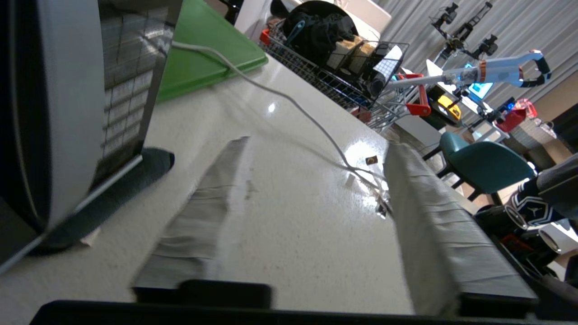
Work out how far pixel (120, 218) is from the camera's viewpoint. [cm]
About 30.4 centimetres
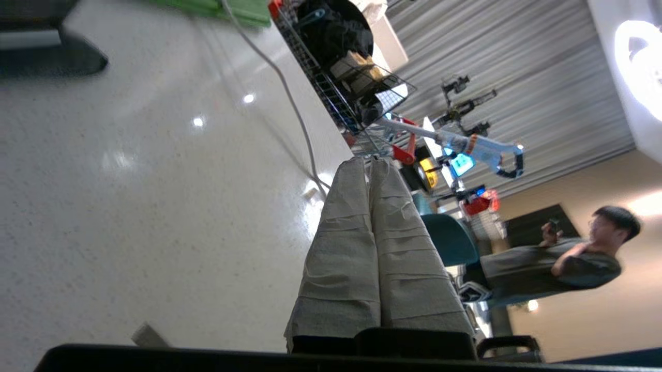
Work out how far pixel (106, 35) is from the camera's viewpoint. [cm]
About 33.9 centimetres
